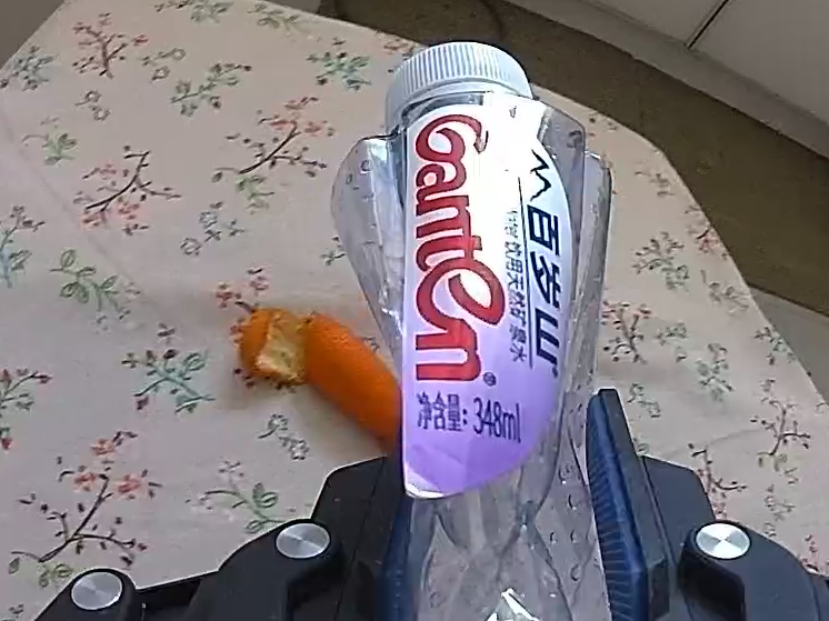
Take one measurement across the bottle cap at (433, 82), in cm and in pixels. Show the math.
True size ~ 2.6 cm
Edge pixels: (386, 94), (518, 62)
Size in pixels = sqrt((518 - 386)**2 + (94 - 62)**2) = 136 px
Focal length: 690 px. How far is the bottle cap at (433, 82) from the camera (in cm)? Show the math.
Distance = focal length * true size / size in pixels = 690 * 2.6 / 136 = 13.2 cm
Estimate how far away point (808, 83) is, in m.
1.06
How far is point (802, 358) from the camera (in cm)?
88.0
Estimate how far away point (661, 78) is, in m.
1.10
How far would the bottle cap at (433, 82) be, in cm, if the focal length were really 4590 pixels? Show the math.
Distance = focal length * true size / size in pixels = 4590 * 2.6 / 136 = 87.8 cm
